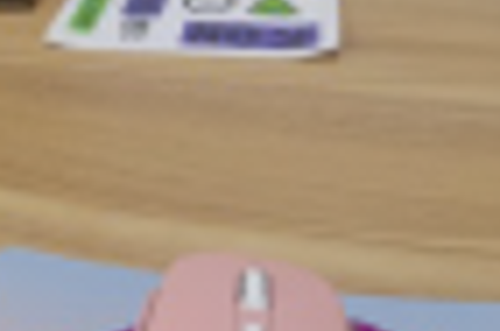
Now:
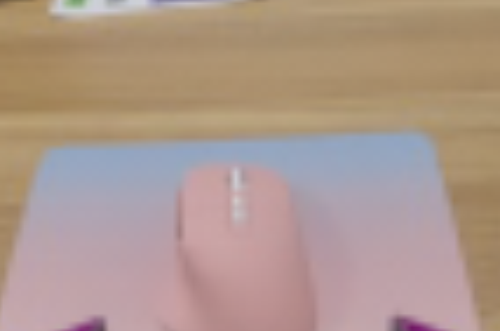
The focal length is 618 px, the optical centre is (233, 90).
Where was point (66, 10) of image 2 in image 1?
[68, 37]
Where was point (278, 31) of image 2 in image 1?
[350, 114]
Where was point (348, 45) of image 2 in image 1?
[446, 150]
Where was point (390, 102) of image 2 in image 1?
out of view
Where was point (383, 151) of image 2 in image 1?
out of view
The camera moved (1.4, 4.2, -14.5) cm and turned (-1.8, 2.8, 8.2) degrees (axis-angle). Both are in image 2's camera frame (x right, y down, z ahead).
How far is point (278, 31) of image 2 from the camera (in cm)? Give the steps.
Match in image 1: (350, 114)
Lens distortion: small
Without the rotation = (350, 114) rotated by (1.8, -2.8, -8.2) degrees = (320, 80)
Disparity in y = 80 - 31 = 49 px
Pixels from centre = 80 - 90 = -10 px
Depth = (focal length × move down - pixels from centre × move ahead) / disparity = (618 × 4.2 - (-10) × (-14.5)) / 49 = (2595.6 - 145) / 49 = 2450.6 / 49 = 50.0 cm
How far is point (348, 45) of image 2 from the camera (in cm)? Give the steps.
Match in image 1: (446, 150)
Lens distortion: too large to triangulate
Depth ≈ 48.1 cm
